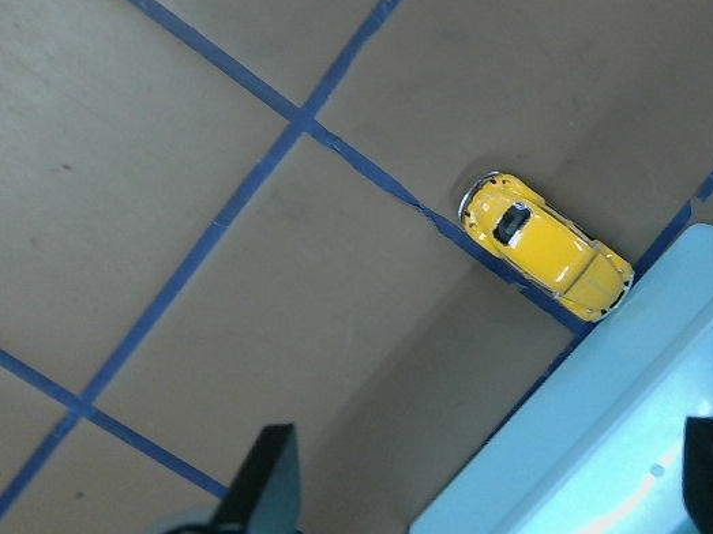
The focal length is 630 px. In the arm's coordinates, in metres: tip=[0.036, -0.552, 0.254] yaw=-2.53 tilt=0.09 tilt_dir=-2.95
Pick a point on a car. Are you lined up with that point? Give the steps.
Car: at (505, 214)
Going straight down, the gripper lands at: (425, 245)
Offset right in the picture ~ 0.047 m
Offset up in the picture ~ 0.024 m
Picture right, in the arm's axes = (cos(yaw), sin(yaw)) = (cos(-2.53), sin(-2.53)) = (-0.819, -0.574)
Picture up, in the arm's axes = (-sin(yaw), cos(yaw)) = (0.574, -0.819)
Move = offset right * picture right + offset up * picture up = 0.047 * (-0.819, -0.574) + 0.024 * (0.574, -0.819) = (-0.025, -0.047) m
Target = tip + move = (0.036, -0.552) + (-0.025, -0.047) = (0.011, -0.599) m
Length of the move = sqrt((-0.025)**2 + (-0.047)**2) = 0.053 m
Lined up (within 0.02 m)? 0.053 >= 0.02, so no
